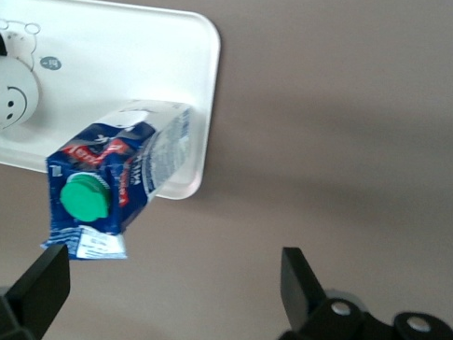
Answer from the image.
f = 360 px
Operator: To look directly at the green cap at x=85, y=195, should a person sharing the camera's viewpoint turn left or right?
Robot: left
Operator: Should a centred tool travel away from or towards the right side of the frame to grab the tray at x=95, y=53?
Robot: away from
